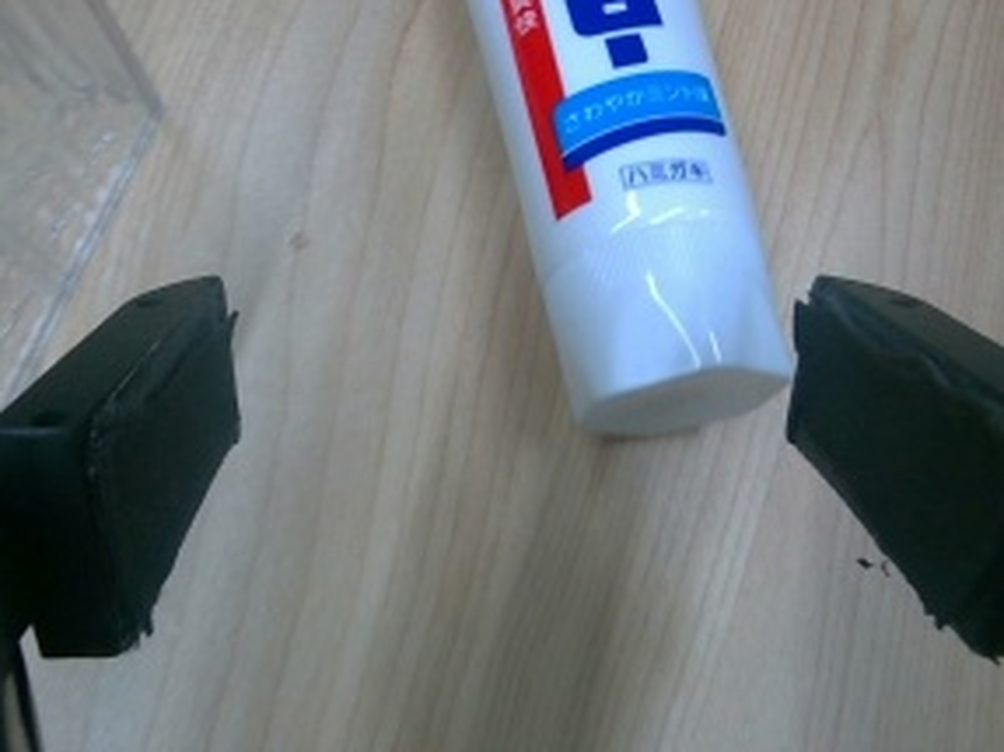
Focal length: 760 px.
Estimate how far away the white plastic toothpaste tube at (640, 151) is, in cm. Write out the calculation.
Real size ~ 4.0 cm
Opposite edges: (521, 183), (730, 127)
Size in pixels = sqrt((730 - 521)**2 + (183 - 127)**2) = 216 px
Distance = focal length * real size / size in pixels = 760 * 4.0 / 216 = 14.1 cm
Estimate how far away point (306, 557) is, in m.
0.146
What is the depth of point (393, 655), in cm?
14.1
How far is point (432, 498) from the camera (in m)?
0.149
